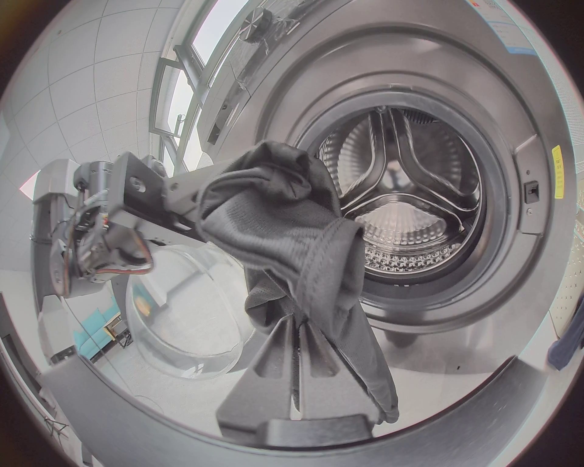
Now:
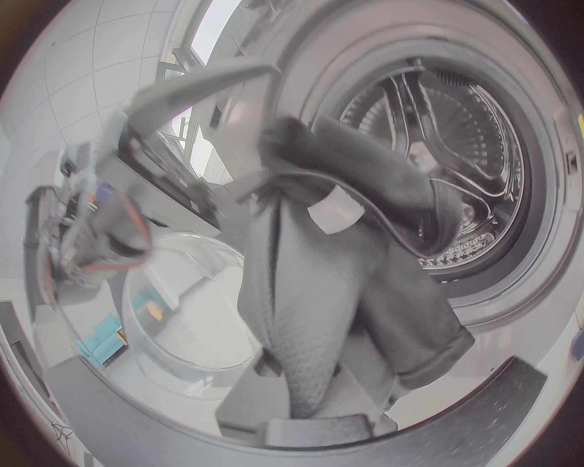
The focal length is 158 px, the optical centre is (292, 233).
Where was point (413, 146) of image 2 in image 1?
[391, 164]
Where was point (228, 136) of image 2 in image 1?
[224, 151]
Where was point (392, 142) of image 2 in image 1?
[372, 160]
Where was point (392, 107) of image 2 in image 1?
[375, 127]
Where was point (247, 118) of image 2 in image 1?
[242, 140]
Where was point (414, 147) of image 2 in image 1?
[392, 164]
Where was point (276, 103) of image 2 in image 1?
[266, 132]
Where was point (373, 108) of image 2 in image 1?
[357, 129]
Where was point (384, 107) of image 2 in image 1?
[367, 127]
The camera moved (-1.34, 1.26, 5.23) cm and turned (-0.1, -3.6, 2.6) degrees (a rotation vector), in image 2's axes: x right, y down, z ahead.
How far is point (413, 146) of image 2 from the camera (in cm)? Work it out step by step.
Match in image 1: (391, 164)
Lens distortion: too large to triangulate
Estimated depth ≈ 28.7 cm
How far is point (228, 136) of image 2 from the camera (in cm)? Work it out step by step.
Match in image 1: (224, 151)
Lens distortion: too large to triangulate
Estimated depth ≈ 25.1 cm
